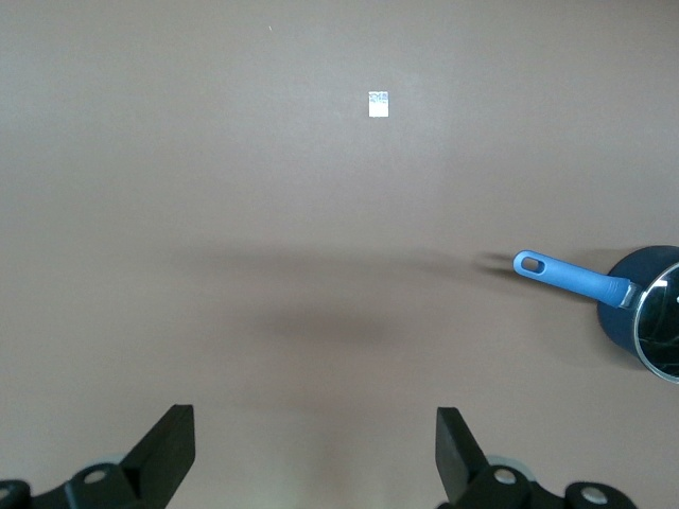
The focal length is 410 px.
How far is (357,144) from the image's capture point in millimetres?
528

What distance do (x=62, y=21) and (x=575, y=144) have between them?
25.93 inches

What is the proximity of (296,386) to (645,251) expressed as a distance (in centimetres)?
51.2

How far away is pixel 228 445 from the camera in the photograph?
619 millimetres

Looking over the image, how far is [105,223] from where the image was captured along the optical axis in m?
0.547

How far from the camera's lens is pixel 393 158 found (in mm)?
532

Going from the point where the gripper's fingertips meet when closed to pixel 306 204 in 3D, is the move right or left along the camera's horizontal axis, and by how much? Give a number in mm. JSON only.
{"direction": "left", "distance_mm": 38}

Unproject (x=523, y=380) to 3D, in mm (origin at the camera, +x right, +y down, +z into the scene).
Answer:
(265, 177, 599)

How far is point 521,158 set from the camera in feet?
1.749

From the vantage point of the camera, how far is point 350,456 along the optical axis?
0.624m

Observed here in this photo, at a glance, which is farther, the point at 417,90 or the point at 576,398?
the point at 576,398

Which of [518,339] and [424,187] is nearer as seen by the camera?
[424,187]

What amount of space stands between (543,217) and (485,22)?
0.845 ft

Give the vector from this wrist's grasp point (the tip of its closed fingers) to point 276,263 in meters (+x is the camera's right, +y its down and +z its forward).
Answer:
(-0.080, -0.056, 0.396)

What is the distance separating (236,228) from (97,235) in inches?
7.44

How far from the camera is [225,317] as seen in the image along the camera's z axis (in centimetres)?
57.6

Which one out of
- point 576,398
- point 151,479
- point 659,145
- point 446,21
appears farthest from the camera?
point 576,398

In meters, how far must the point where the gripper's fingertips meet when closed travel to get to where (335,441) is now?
0.502

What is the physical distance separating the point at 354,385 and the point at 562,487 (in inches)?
14.51

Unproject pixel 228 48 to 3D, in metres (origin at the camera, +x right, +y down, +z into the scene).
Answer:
(-0.141, -0.260, 0.503)

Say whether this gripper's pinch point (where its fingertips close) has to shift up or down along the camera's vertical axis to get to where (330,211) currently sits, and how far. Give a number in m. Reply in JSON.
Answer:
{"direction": "up", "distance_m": 0.125}

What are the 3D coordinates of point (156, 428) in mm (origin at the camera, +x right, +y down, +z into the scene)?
(-59, 54, 130)

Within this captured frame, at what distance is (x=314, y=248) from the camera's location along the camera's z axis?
0.556m

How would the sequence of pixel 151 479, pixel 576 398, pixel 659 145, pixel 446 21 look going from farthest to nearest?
1. pixel 576 398
2. pixel 659 145
3. pixel 446 21
4. pixel 151 479

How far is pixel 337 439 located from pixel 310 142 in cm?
43.3

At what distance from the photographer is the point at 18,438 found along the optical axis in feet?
2.017
